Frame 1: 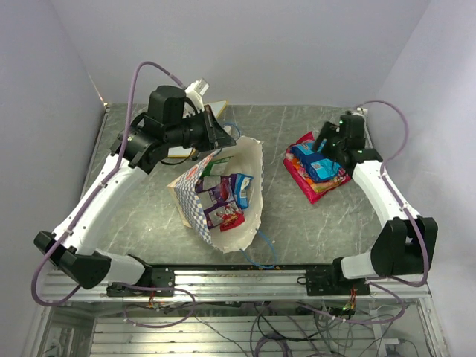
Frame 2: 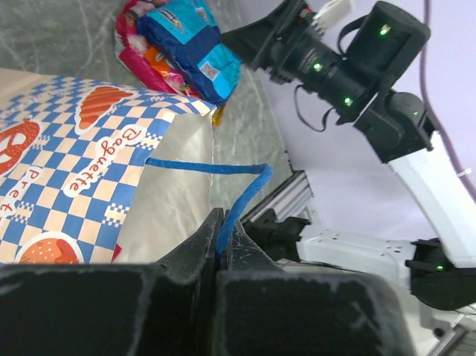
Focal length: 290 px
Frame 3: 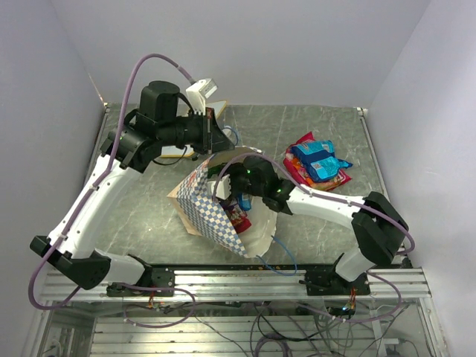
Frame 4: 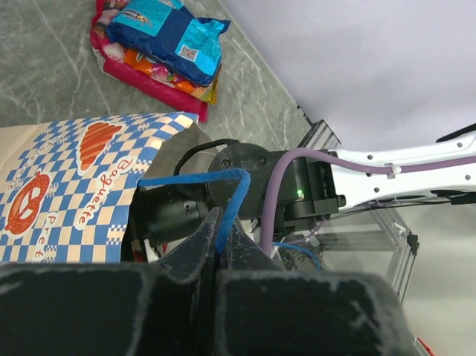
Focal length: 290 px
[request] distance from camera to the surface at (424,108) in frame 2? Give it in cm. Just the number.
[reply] 35.5
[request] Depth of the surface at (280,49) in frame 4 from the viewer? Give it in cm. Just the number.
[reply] 75.6
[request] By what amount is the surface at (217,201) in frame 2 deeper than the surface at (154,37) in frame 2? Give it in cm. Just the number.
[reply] 16.6
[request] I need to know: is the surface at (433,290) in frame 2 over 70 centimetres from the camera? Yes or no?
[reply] No
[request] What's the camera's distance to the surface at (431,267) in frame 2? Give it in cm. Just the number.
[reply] 41.4
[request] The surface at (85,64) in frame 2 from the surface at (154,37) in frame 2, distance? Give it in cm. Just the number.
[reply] 11.5
